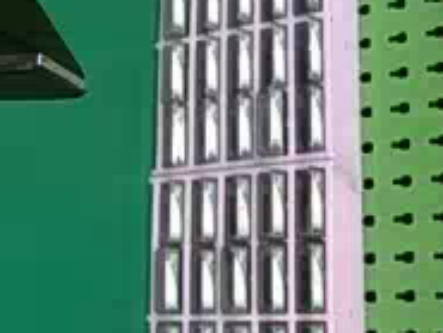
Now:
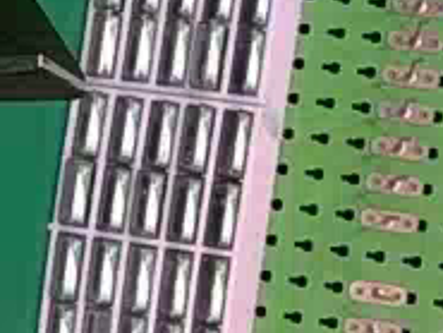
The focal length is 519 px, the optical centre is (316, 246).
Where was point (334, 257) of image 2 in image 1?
[441, 304]
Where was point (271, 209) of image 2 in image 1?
[365, 265]
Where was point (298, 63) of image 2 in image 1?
[365, 112]
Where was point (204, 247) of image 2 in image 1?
[298, 315]
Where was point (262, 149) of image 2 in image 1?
[343, 205]
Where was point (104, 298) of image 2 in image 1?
out of view
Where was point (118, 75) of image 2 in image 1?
[191, 161]
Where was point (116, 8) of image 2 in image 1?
[180, 99]
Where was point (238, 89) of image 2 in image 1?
[305, 148]
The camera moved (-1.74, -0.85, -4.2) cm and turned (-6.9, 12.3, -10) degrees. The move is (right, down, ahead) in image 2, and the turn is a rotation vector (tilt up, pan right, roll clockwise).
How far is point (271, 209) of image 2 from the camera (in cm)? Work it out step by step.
Same point in image 1: (365, 265)
Lens distortion: small
Without the rotation = (365, 265) rotated by (6.9, -12.3, 10) degrees = (255, 201)
Disparity in x = 255 - 271 = -16 px
Pixels from centre = 255 - 316 = -61 px
Depth = (focal length * move right - pixels from centre * move ahead) / disparity = (519 * (-1.74) - (-61) * (-4.2)) / (-16) = (-903.06 - 256.2) / (-16) = -1159.26 / (-16) = 72.5 cm
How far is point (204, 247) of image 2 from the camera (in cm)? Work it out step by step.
Same point in image 1: (298, 315)
Lens distortion: small
Without the rotation = (298, 315) rotated by (6.9, -12.3, 10) degrees = (178, 239)
Disparity in x = 178 - 204 = -26 px
Pixels from centre = 178 - 316 = -138 px
Depth = (focal length * move right - pixels from centre * move ahead) / disparity = (519 * (-1.74) - (-138) * (-4.2)) / (-26) = (-903.06 - 579.6) / (-26) = -1482.66 / (-26) = 57.0 cm
